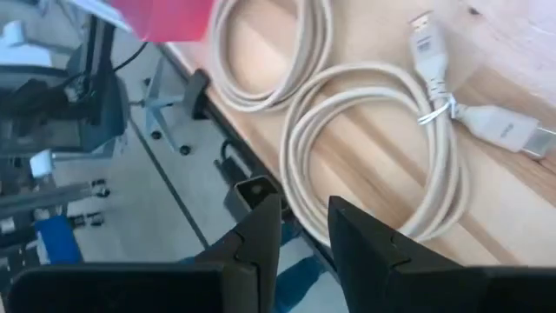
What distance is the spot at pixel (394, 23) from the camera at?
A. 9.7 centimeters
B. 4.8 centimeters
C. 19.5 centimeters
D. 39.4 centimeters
C.
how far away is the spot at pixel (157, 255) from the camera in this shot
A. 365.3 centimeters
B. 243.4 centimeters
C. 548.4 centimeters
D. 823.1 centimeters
B.
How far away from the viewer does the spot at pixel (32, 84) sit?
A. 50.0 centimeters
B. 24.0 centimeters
A.
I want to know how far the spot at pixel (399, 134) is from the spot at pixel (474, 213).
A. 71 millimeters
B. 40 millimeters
A.
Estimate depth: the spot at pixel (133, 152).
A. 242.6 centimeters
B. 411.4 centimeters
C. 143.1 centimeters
A.
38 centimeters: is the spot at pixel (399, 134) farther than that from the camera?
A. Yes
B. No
B.
